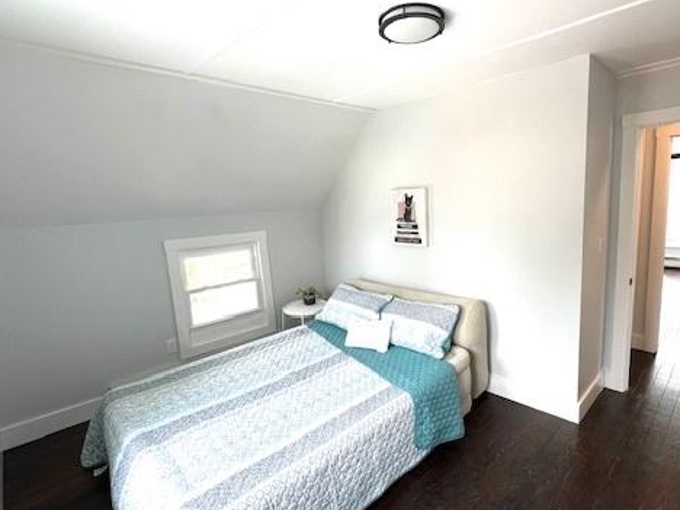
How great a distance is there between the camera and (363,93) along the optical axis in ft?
9.72

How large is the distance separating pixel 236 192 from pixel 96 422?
2.04 m

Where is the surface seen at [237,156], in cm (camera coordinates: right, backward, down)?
(-83, -327, -82)

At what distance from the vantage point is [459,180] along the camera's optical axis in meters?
2.88

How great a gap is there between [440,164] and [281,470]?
239 cm

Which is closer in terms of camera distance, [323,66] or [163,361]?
[323,66]

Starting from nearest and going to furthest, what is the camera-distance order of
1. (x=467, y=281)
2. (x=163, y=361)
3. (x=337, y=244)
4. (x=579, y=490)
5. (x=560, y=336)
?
(x=579, y=490) < (x=560, y=336) < (x=467, y=281) < (x=163, y=361) < (x=337, y=244)

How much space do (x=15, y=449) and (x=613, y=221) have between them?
15.0 feet

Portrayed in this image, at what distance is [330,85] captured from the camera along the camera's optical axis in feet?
8.97

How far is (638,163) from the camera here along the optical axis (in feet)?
8.34

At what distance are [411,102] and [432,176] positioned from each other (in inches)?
26.2

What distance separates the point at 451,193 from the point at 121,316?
2.87 meters

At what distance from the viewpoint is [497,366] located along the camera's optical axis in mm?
2881

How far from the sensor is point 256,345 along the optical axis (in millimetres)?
3062

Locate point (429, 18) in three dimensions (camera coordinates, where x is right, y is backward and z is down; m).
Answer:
(0.40, -1.63, -1.03)

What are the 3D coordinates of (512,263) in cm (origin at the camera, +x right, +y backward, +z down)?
(127, -266, 6)

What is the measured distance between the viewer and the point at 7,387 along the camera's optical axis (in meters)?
2.88

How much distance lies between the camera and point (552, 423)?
249 centimetres

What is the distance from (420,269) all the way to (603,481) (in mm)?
1923

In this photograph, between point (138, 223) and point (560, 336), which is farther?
point (138, 223)

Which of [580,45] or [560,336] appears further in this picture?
[560,336]

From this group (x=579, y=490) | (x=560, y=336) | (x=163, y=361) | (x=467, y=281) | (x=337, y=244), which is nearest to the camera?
(x=579, y=490)

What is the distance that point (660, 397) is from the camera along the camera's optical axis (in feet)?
8.69
